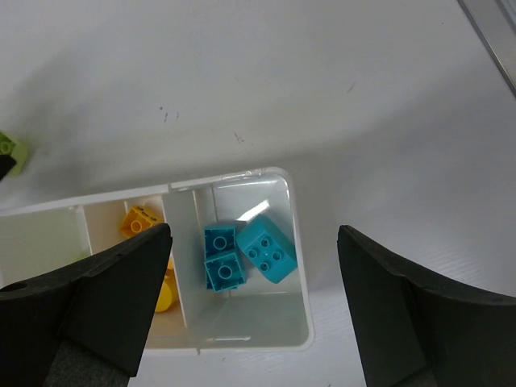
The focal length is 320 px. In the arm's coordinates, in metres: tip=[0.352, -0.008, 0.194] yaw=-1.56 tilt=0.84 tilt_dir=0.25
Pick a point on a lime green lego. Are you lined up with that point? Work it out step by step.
Lime green lego: at (11, 147)
Going straight down, the gripper lands at: (289, 209)
Offset right in the picture ≈ -0.347 m
Offset up in the picture ≈ 0.057 m
Picture right, in the arm's axes = (cos(yaw), sin(yaw)) = (cos(-1.56), sin(-1.56)) = (0.011, -1.000)
Picture up, in the arm's axes = (-sin(yaw), cos(yaw)) = (1.000, 0.011)
Move = offset right · picture right + offset up · picture up = -0.347 · (0.011, -1.000) + 0.057 · (1.000, 0.011) = (0.053, 0.348) m
Goal = tip + move = (0.352, -0.008) + (0.053, 0.348) = (0.405, 0.340) m
Distance to move = √(0.053² + 0.348²) = 0.352 m
Lined up (within 0.02 m)? 0.352 ≥ 0.02, so no
